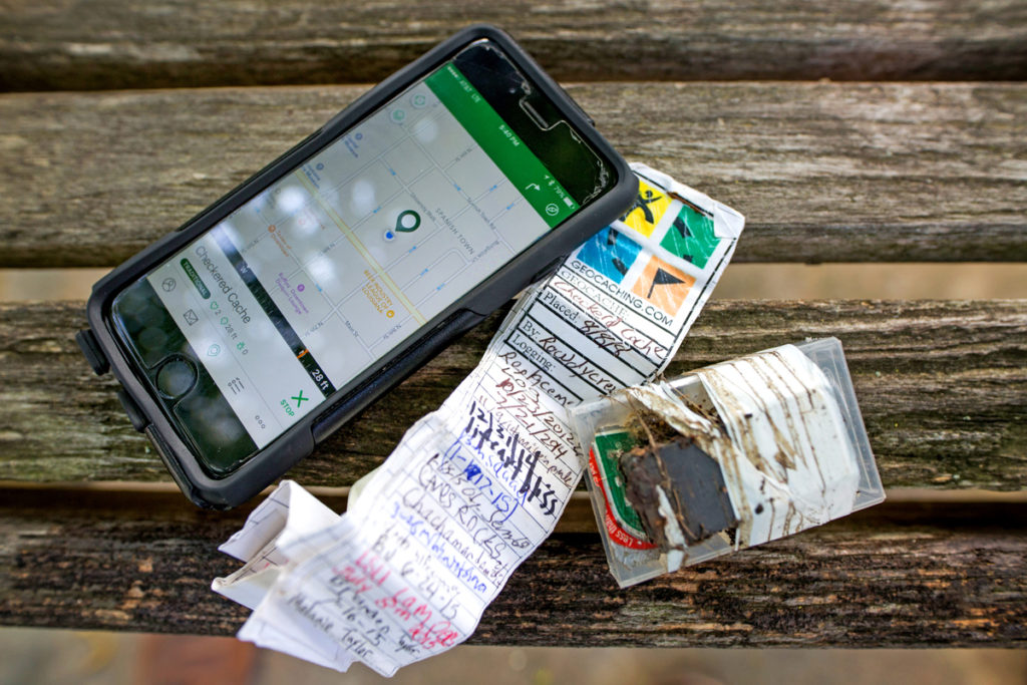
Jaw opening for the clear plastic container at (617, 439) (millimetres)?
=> 44
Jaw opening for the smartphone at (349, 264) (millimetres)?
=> 65
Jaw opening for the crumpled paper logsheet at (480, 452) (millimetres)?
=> 41
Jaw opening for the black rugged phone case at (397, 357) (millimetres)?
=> 64
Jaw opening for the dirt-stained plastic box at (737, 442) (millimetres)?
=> 42
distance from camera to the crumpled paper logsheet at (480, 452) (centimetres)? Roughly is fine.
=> 18
